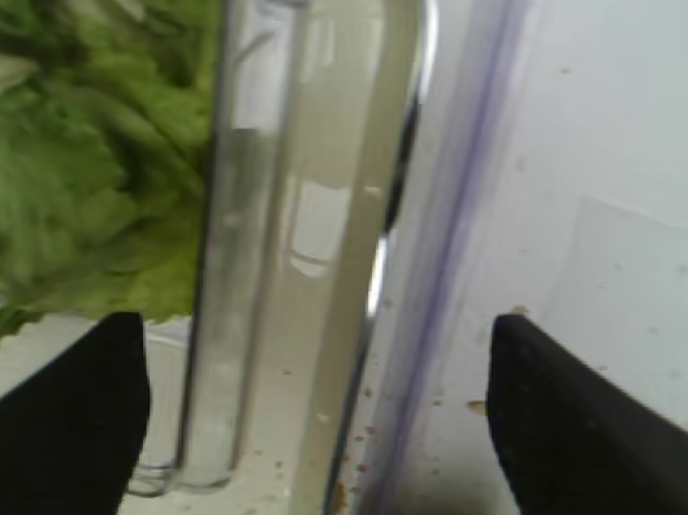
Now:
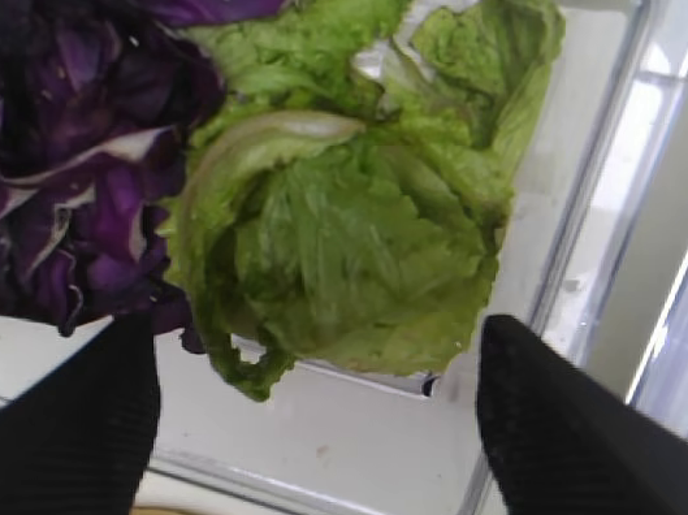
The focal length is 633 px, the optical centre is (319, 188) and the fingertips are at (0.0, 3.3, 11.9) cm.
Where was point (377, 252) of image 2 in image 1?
[60, 198]
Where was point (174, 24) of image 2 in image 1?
out of view
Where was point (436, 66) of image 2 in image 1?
[142, 0]
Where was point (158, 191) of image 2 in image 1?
out of view
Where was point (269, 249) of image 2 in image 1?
out of view
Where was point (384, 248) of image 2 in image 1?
[66, 193]
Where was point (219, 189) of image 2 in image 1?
out of view
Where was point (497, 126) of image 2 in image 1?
[199, 62]
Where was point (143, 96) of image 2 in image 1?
out of view
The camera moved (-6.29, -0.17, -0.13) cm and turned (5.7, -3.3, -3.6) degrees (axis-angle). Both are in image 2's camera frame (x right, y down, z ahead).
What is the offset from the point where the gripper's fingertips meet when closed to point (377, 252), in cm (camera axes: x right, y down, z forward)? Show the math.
In image 1: (60, 198)
Lens distortion: small
With the camera's turn undone = (60, 198) rotated by (-5.7, 3.3, 3.6) degrees = (98, 245)
Parallax in x = 98 - 377 = -279 px
Pixels from centre = 98 - 319 = -221 px
Depth = (focal length · move right - pixels from centre · move ahead) / parallax = (633 · (-6.29) - (-221) · (-0.13)) / (-279) = (-3981.57 - 28.73) / (-279) = -4010.3 / (-279) = 14.4 cm
Right of the camera = (x - centre x) · depth / focal length = (377 - 319) · 14.4 / 633 = 1.3 cm
Down from the camera = (y - centre y) · depth / focal length = (252 - 188) · 14.4 / 633 = 1.5 cm
From the fingertips = (right, down, depth) - fingertips = (1.3, 1.5, 14.4) - (0.0, 3.3, 11.9) = (1.3, -1.8, 2.5) cm
Between the fingers? no
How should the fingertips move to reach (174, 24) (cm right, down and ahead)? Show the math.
In image 1: out of view, so can't triangulate
Depth by eye ≈ 16.4 cm
Right of the camera = (x - centre x) · depth / focal length = (174 - 319) · 16.4 / 633 = -3.8 cm
Down from the camera = (y - centre y) · depth / focal length = (24 - 188) · 16.4 / 633 = -4.2 cm
From the fingertips = (right, down, depth) - fingertips = (-3.8, -4.2, 16.4) - (0.0, 3.3, 11.9) = (-3.8, -7.5, 4.5) cm
Between the fingers? no
